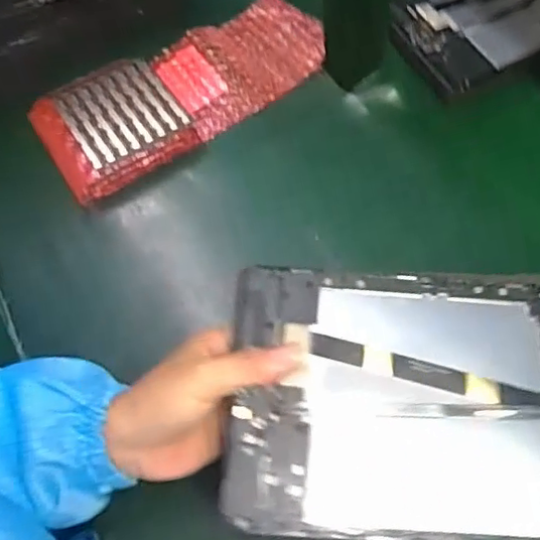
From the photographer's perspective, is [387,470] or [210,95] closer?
[387,470]

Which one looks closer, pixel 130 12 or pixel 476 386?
pixel 476 386

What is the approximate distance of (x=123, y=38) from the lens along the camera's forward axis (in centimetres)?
60.3

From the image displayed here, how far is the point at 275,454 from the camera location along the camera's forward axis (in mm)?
337

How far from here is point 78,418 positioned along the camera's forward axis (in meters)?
0.35

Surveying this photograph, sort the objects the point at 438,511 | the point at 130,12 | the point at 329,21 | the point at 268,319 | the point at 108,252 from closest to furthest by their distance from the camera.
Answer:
the point at 438,511
the point at 268,319
the point at 108,252
the point at 130,12
the point at 329,21

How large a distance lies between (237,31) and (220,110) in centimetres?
10.2

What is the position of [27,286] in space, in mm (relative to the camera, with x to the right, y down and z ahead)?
(-189, 13, 495)

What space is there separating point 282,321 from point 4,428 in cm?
17.0

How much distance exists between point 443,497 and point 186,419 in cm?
14.6

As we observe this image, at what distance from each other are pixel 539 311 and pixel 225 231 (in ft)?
0.84

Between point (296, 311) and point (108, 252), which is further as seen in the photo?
point (108, 252)

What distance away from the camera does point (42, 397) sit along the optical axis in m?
0.36

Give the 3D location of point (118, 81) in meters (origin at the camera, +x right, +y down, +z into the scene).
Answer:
(-0.137, -0.173, 0.561)

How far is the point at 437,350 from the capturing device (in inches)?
14.02

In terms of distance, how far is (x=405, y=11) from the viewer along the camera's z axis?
57.1 cm

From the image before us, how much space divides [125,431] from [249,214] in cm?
22.3

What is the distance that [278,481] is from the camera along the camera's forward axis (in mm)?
332

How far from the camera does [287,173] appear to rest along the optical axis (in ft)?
1.71

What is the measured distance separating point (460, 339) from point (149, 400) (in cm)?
18.4

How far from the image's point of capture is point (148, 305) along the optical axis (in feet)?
1.63

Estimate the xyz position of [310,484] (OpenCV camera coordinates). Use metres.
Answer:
(0.023, 0.115, 0.330)

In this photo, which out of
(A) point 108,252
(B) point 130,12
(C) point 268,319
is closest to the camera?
(C) point 268,319
